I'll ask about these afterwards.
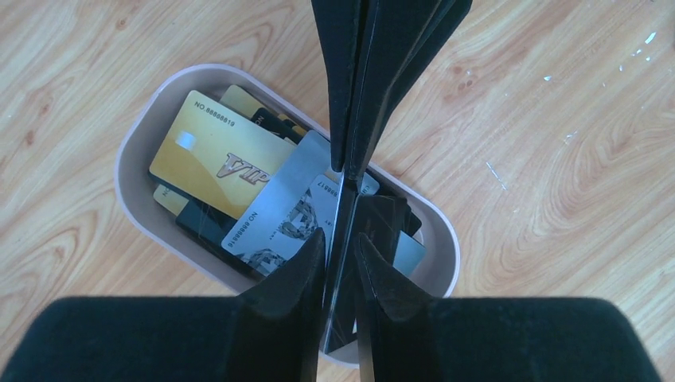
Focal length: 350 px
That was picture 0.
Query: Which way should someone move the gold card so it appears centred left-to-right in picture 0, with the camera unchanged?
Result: Right
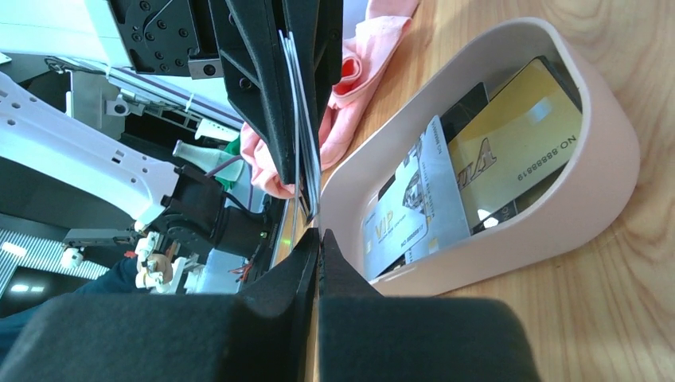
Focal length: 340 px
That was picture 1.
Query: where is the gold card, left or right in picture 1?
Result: Right
